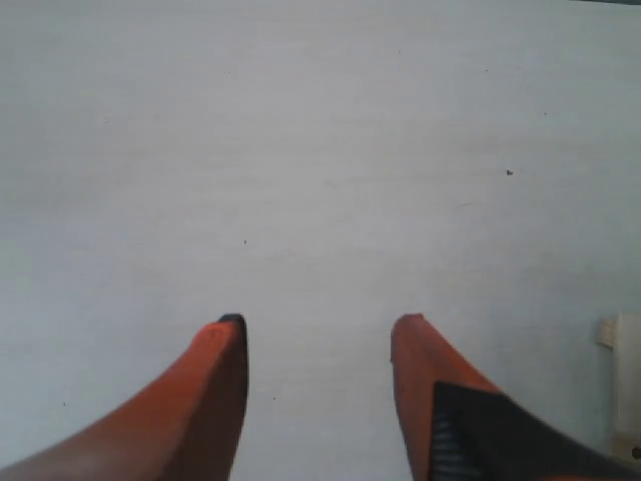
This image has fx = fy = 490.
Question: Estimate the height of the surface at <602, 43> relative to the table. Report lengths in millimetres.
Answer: 0 millimetres.

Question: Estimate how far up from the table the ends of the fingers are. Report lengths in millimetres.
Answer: 225 millimetres.

